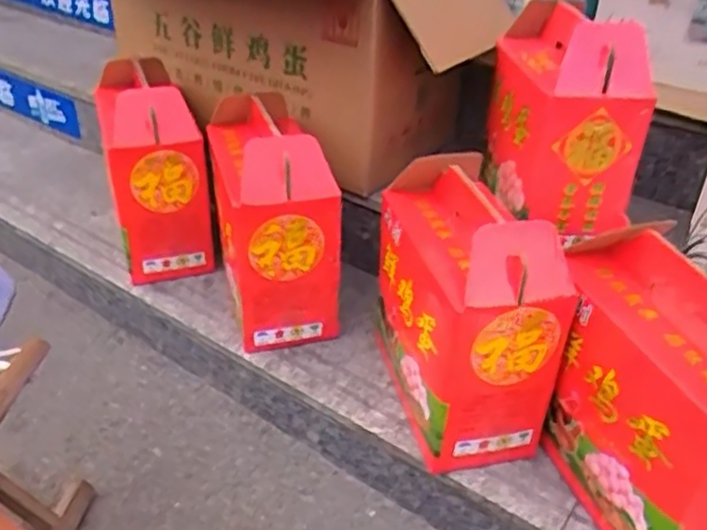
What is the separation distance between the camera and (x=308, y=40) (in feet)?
3.514

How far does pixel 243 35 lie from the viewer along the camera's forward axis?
3.766 feet

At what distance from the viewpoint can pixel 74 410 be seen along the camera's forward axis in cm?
108.9

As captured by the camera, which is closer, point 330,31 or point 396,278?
point 396,278

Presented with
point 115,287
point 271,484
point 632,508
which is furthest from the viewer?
point 115,287

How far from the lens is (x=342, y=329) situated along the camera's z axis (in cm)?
110.7

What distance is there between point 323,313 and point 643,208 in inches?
22.80

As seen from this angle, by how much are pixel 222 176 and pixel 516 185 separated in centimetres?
42.2

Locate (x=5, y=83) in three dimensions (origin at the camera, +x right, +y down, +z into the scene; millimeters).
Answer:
(-879, -459, 1738)

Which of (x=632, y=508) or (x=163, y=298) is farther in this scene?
(x=163, y=298)

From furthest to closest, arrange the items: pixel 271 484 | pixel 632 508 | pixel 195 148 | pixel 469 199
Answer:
1. pixel 195 148
2. pixel 271 484
3. pixel 469 199
4. pixel 632 508

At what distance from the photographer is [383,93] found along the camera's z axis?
104.2 centimetres

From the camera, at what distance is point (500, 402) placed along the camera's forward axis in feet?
2.652

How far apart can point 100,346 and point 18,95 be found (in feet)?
2.760

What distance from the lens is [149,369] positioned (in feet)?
3.848

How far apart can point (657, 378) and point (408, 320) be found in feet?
0.984

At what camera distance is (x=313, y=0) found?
1.036m

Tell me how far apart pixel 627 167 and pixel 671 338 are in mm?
342

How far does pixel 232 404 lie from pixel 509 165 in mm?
571

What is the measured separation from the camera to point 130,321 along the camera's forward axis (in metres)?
1.229

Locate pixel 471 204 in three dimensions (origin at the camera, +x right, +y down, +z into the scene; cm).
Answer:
(14.7, -7.6, 85.9)

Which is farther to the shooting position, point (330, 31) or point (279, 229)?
point (330, 31)

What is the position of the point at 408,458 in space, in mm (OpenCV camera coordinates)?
(70, 250, 887)
